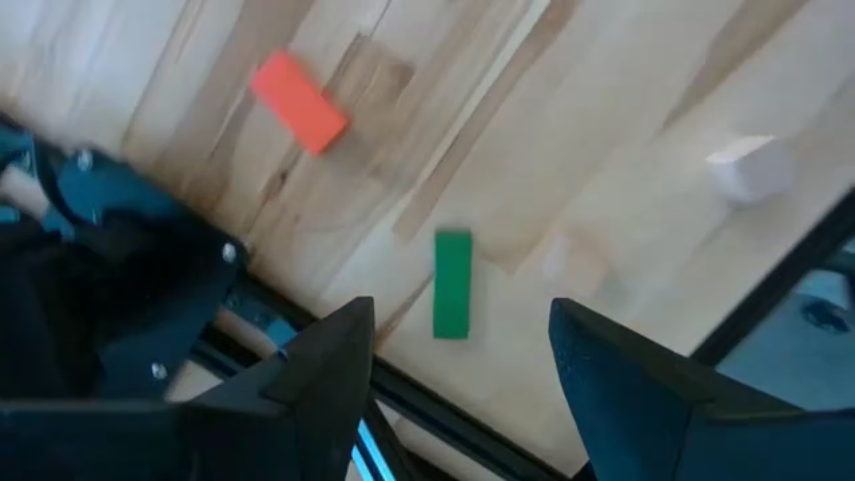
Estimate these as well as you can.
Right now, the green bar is 18.9 cm from the gripper tips.
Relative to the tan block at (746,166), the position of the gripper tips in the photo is lower.
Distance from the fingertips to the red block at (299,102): 20.9 cm.
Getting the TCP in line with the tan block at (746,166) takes 17.6 cm to the right and 1.2 cm up.
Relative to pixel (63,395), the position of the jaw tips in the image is higher.
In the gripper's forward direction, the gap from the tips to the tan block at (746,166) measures 15.9 cm.
